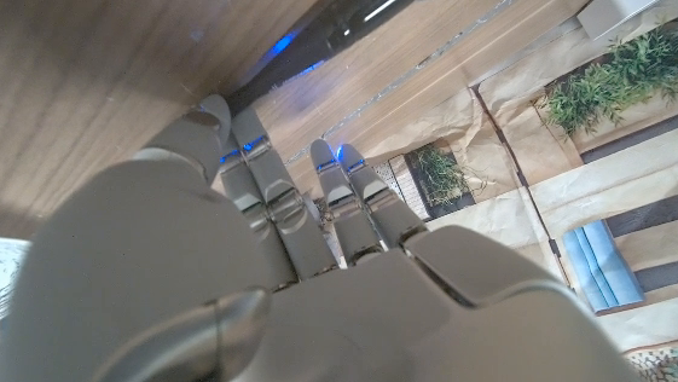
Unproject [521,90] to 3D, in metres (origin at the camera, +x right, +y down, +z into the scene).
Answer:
(0.290, -0.148, 0.466)

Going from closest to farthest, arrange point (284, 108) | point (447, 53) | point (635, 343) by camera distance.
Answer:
point (284, 108) < point (447, 53) < point (635, 343)

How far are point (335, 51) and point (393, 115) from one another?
0.884 ft

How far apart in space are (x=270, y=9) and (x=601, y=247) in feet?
1.81

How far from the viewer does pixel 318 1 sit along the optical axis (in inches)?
4.49

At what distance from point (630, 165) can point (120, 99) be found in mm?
593

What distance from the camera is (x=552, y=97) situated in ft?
1.48

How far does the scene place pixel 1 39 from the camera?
0.205 feet

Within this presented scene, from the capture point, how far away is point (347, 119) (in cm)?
27.7

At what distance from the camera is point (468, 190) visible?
18.97 inches

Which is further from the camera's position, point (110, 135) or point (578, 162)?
point (578, 162)

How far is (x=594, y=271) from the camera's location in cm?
43.7

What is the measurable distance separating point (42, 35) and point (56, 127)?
3.9cm

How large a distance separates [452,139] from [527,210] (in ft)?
0.51

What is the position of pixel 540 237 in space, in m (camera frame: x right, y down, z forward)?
(0.312, 0.068, 0.447)

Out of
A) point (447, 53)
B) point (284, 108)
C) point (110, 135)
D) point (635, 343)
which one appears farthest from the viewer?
point (635, 343)

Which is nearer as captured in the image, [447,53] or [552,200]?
[447,53]

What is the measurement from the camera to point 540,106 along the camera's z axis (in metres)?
0.46

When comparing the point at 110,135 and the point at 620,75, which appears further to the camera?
the point at 620,75

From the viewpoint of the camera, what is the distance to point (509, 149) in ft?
1.51

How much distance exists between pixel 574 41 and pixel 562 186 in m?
0.20

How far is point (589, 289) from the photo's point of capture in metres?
0.44

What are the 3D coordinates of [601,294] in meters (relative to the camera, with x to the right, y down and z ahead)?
(0.391, 0.144, 0.435)
